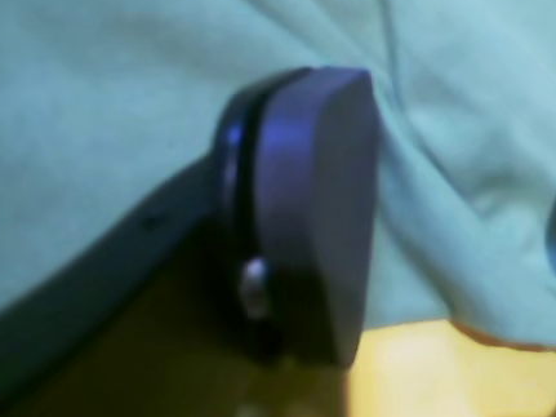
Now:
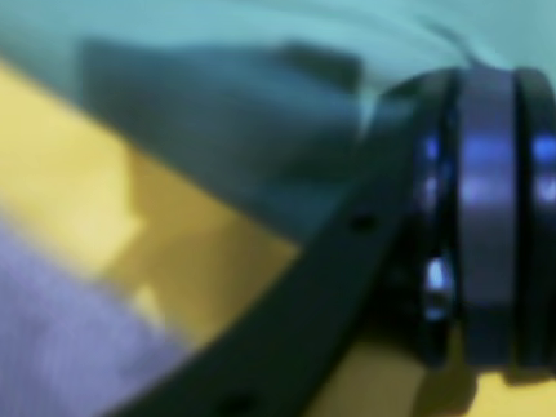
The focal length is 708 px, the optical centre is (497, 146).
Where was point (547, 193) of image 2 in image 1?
on the gripper
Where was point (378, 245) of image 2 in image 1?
on the gripper
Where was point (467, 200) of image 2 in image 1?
moved
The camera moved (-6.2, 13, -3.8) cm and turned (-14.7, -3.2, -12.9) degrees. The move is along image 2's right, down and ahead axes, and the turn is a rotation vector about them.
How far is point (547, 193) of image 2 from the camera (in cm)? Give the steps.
In image 1: it moves with the camera, so can't triangulate
Estimated depth: about 9.0 cm
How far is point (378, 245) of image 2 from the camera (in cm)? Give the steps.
In image 1: it moves with the camera, so can't triangulate
Estimated depth: about 8.1 cm
